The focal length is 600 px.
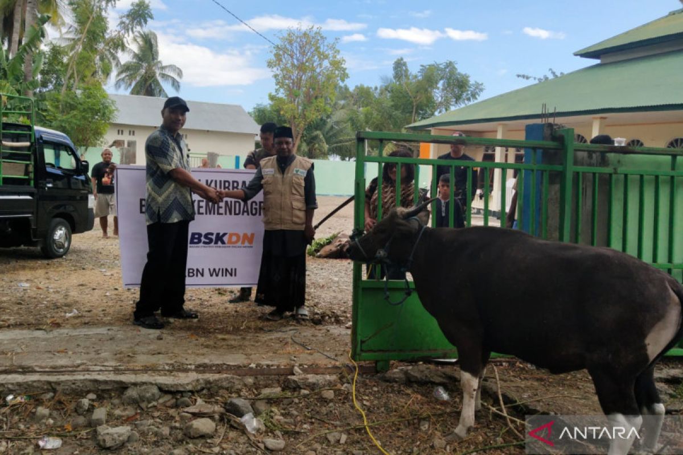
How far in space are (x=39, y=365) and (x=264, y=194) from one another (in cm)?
251

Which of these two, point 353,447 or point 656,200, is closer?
point 353,447

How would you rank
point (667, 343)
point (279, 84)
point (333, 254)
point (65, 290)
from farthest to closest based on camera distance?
1. point (279, 84)
2. point (333, 254)
3. point (65, 290)
4. point (667, 343)

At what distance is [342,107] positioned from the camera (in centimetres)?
5319

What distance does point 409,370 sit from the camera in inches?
180

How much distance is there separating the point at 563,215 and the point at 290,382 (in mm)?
2553

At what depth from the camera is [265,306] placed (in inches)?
263

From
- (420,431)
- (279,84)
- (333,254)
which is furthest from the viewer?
(279,84)

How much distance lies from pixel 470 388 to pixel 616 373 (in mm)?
872

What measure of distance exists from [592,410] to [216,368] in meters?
2.67

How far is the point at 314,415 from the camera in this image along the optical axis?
406cm

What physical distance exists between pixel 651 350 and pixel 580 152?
90.0 inches

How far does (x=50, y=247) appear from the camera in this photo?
10094 mm

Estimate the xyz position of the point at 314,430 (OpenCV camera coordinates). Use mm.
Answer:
(-175, 1316, 3883)

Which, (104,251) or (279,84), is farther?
(279,84)

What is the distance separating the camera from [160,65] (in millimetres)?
44844

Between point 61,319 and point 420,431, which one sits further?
point 61,319

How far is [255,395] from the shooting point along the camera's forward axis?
13.8 feet

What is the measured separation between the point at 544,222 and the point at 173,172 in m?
3.26

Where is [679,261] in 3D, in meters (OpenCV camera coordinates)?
(2.98, 0.30, 5.29)

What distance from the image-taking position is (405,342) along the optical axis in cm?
466

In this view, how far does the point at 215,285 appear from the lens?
639 centimetres

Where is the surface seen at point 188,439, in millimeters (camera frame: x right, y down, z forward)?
(-941, 1304, 3672)
